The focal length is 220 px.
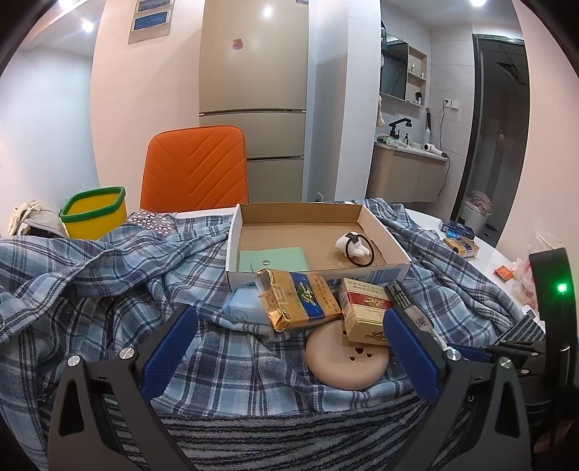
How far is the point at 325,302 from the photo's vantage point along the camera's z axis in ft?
0.70

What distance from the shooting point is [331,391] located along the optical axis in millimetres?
149

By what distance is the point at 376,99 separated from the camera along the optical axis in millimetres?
1055

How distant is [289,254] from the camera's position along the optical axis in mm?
323

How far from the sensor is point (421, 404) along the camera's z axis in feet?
0.42

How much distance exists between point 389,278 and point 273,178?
93.0 centimetres

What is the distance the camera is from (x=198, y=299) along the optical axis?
0.23m

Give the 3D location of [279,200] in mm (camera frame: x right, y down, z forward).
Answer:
(-46, -218, 1173)

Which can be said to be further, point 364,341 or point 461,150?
point 461,150

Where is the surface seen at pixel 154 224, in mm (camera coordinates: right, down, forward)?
(-248, -33, 357)

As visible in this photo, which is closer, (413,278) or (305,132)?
(413,278)

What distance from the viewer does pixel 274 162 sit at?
105.4 cm

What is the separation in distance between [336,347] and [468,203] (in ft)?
8.06

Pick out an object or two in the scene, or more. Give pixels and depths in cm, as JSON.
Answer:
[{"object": "flat mint-green pouch", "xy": [273, 259], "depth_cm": 31.0}, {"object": "gold-and-blue soft cigarette pack", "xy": [300, 298], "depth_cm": 19.3}, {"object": "shallow cardboard box", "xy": [366, 221], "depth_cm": 39.5}, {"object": "white plush charm", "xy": [356, 246], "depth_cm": 32.8}, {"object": "rumpled blue plaid cloth", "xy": [108, 275], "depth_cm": 18.6}, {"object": "round tan disc", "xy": [347, 362], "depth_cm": 17.2}]

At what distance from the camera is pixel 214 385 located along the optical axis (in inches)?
6.31

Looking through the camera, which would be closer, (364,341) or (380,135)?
(364,341)

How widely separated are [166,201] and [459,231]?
2.737 ft

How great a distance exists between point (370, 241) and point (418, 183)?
1437mm
